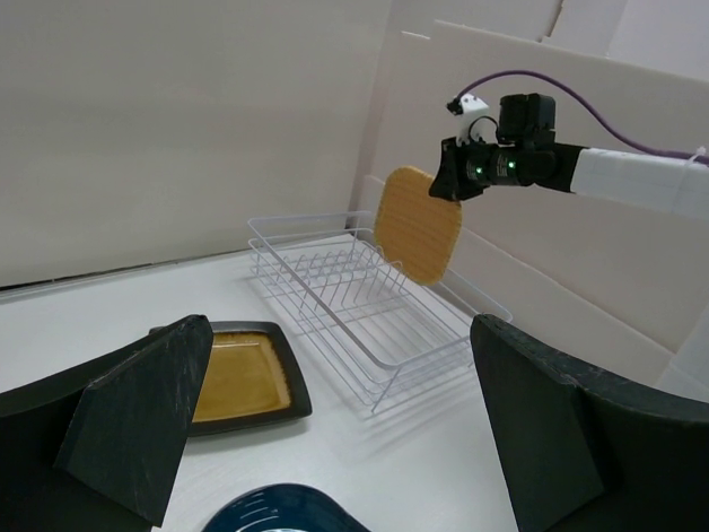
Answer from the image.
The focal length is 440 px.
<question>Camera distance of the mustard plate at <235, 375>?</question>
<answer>Around 612 mm</answer>
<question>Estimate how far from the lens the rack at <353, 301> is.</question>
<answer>Around 867 mm</answer>
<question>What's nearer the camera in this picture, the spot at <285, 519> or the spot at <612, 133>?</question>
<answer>The spot at <285, 519></answer>
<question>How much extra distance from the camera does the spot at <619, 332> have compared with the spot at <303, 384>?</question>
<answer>Around 170 mm</answer>
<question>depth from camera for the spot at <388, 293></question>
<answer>Around 928 mm</answer>
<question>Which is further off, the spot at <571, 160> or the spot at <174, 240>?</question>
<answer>The spot at <174, 240></answer>
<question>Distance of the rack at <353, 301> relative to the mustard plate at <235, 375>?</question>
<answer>Around 315 mm</answer>
